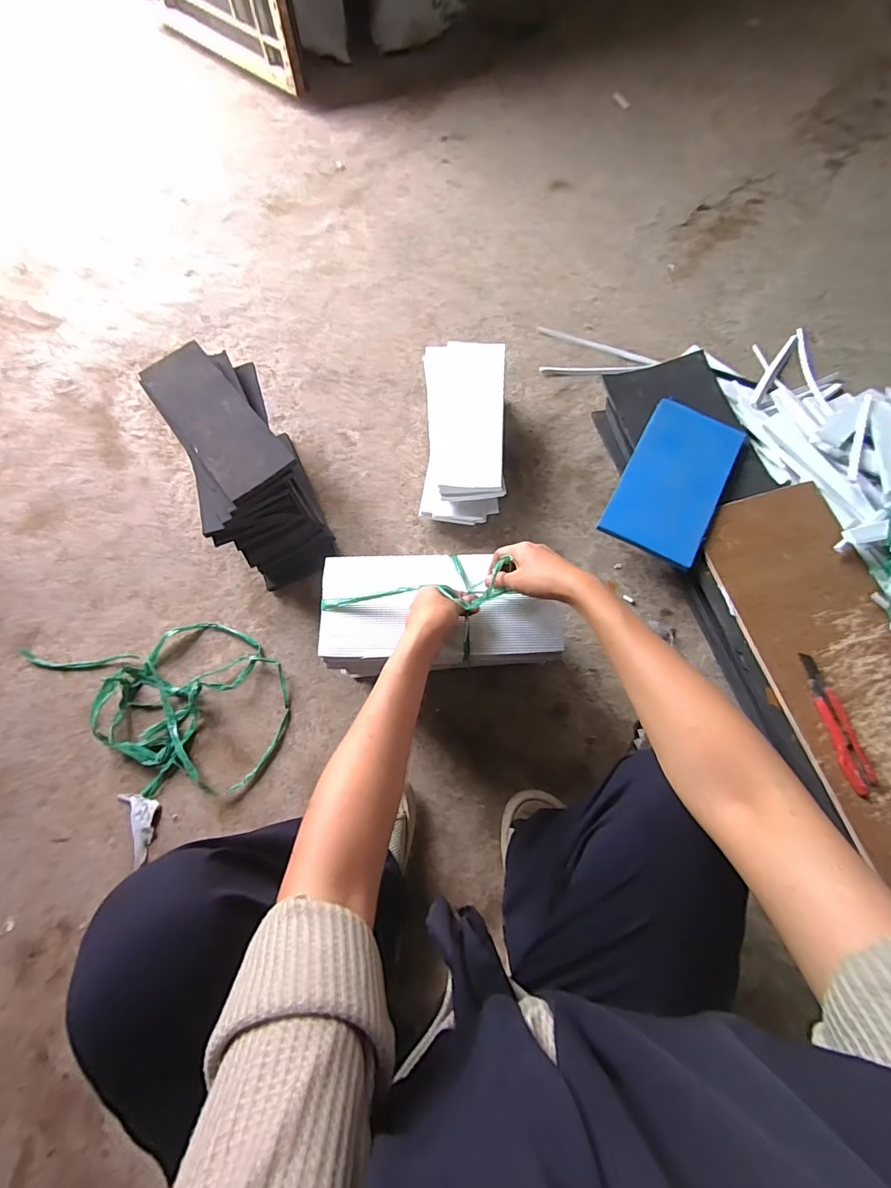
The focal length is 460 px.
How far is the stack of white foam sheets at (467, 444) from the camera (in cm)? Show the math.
Edges: (466, 342), (461, 524)
True span ≈ 31.8 cm
Apparent span = √((466 − 461)² + (524 − 342)²) = 182 px
Distance = focal length × true span ÷ apparent span = 460 × 31.8 ÷ 182 = 80.4 cm
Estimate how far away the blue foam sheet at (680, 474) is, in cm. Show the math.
Edges: (705, 415), (642, 550)
True span ≈ 24.6 cm
Apparent span = √((705 − 642)² + (550 − 415)²) = 149 px
Distance = focal length × true span ÷ apparent span = 460 × 24.6 ÷ 149 = 75.9 cm
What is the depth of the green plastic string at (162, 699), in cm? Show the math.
Edges: (28, 662), (280, 662)
True span ≈ 38.6 cm
Apparent span = 280 − 28 = 252 px
Distance = focal length × true span ÷ apparent span = 460 × 38.6 ÷ 252 = 70.5 cm
